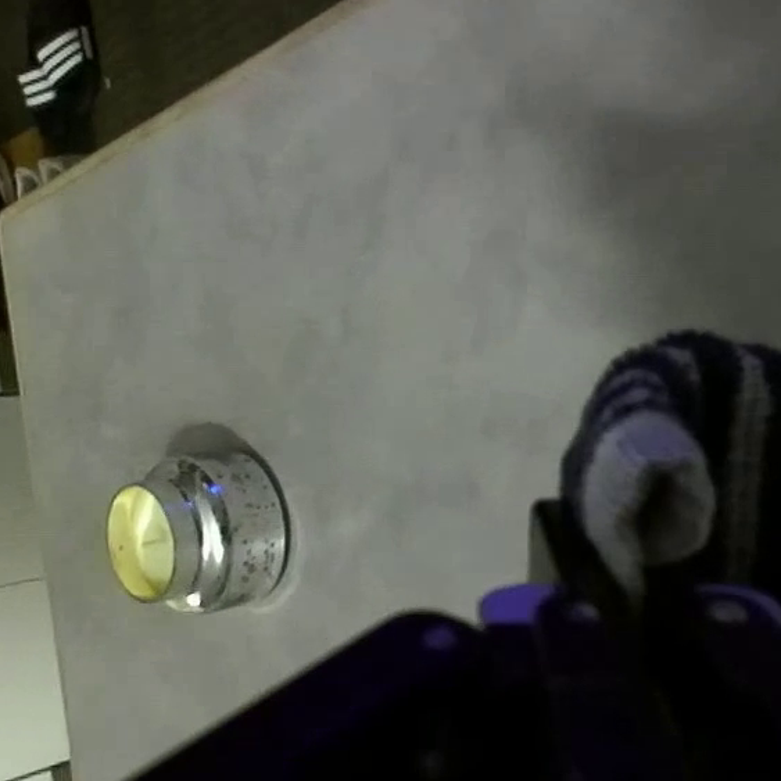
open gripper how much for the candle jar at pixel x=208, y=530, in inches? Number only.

3.4

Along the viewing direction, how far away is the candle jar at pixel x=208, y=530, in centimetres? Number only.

48.1

